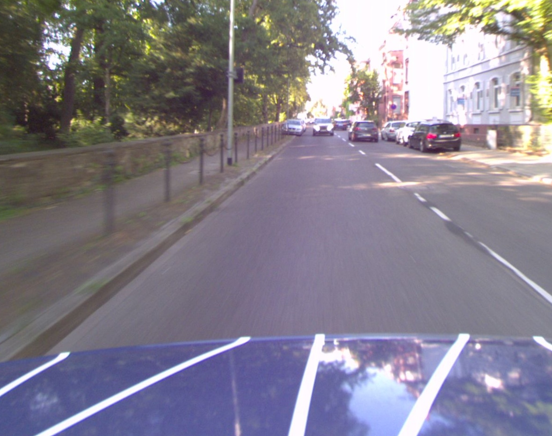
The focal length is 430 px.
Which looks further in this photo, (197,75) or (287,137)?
(287,137)

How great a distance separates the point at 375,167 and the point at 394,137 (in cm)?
1590

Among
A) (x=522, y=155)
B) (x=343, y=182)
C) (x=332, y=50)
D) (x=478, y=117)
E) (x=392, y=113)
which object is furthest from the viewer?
(x=392, y=113)

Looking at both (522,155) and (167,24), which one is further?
(167,24)

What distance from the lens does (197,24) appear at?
15.9m

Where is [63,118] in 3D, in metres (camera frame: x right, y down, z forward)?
(-16.82, -8.15, 35.28)

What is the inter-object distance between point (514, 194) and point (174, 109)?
12071 mm

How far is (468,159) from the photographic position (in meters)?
15.5

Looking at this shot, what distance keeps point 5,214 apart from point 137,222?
1754 millimetres

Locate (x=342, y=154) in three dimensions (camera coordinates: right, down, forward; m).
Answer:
(2.92, -2.69, 17.99)

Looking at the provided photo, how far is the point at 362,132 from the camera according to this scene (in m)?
25.8

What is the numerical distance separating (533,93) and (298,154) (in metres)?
10.8

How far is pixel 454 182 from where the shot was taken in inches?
411

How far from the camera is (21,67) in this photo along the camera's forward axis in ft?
59.9

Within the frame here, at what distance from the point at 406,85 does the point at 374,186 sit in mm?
39595

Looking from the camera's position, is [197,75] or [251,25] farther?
[251,25]

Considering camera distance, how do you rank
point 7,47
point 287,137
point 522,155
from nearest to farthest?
1. point 522,155
2. point 7,47
3. point 287,137

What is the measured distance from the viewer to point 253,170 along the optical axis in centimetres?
1327

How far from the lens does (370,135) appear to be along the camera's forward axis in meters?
25.6

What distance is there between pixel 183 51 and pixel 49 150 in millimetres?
21758

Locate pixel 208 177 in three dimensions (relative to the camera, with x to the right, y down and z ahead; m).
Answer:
(-1.67, -1.09, 11.26)

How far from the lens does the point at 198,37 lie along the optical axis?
16840 mm

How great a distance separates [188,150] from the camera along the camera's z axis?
14.7m
